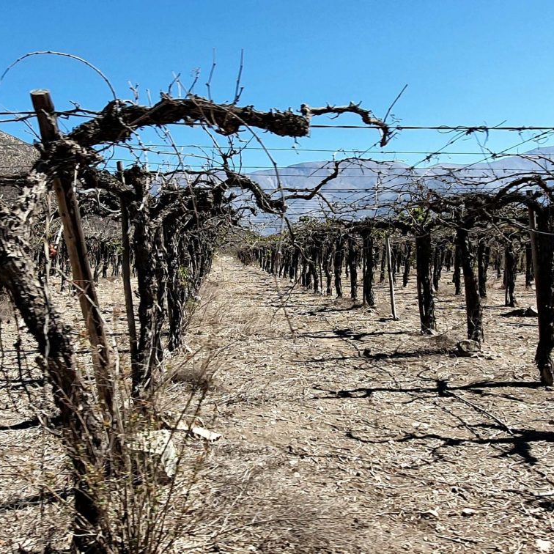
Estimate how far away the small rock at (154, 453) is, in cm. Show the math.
Opposite edges: (162, 429), (162, 482)
True size ≈ 27.4 cm
Size in pixels = 482 - 429 = 53 px
Focal length ≈ 560 px
Distance from the camera = focal length · true size / size in pixels = 560 · 27.4 / 53 = 289.5 cm
